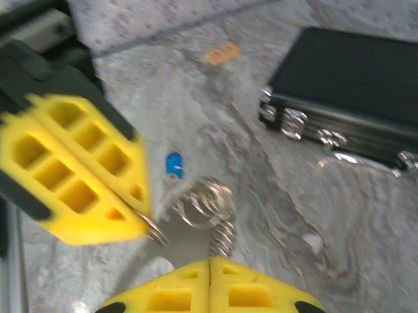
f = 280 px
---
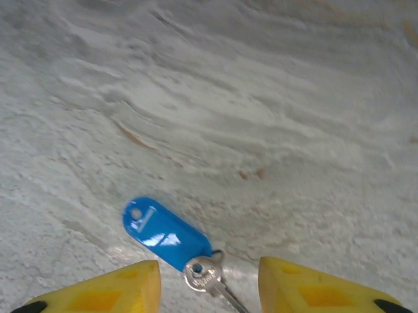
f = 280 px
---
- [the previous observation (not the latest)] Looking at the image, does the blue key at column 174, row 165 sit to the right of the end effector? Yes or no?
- No.
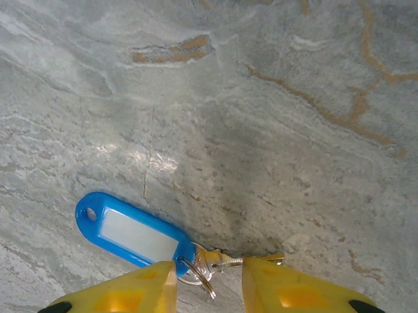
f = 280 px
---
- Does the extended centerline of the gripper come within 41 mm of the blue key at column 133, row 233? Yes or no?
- Yes.
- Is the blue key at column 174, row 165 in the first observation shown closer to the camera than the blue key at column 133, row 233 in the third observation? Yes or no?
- No.
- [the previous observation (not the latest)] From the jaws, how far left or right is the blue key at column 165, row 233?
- Left: 21 mm.
